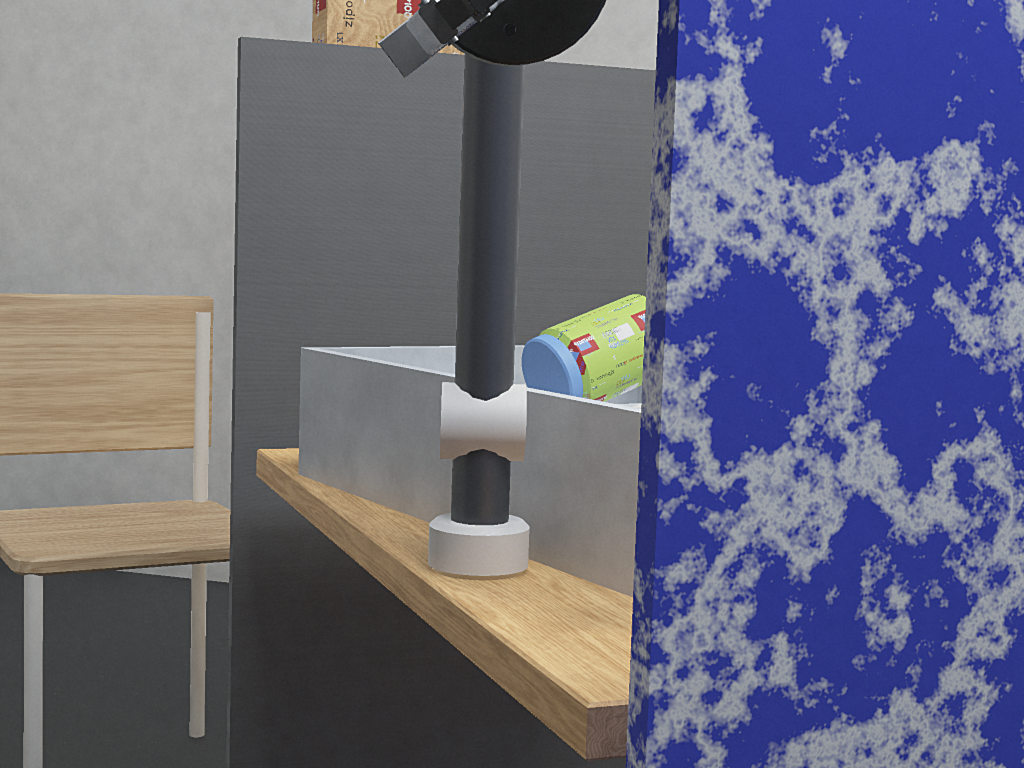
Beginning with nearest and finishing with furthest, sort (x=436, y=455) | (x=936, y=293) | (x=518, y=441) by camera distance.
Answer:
(x=936, y=293)
(x=518, y=441)
(x=436, y=455)

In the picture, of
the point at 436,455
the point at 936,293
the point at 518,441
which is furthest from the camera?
the point at 436,455

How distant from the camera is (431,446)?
45.86 inches

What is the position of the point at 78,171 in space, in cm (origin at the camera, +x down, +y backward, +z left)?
(-59.6, -411.4, 121.6)

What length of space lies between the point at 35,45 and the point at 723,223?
12.722 ft

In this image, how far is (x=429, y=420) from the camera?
1.167m

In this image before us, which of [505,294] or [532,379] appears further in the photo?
[532,379]

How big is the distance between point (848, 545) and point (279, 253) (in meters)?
1.047

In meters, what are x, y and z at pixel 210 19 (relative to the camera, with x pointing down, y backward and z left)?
(-0.985, -3.963, 0.815)

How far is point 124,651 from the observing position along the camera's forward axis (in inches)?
133.37

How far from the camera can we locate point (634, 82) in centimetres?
172.9

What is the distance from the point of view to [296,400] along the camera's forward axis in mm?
1627

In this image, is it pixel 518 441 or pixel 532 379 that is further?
pixel 532 379

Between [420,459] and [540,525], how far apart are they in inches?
7.02

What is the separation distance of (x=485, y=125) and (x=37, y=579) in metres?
1.572

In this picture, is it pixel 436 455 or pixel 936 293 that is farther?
pixel 436 455

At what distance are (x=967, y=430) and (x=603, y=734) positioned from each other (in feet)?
0.755

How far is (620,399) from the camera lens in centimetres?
156.2

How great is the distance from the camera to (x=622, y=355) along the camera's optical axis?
132.2 centimetres

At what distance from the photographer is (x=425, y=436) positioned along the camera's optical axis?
117.3cm

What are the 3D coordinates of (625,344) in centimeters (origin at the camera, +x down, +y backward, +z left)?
(-3.6, -132.5, -10.3)

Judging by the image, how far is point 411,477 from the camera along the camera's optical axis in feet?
3.918

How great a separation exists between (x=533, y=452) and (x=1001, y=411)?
41.6 centimetres
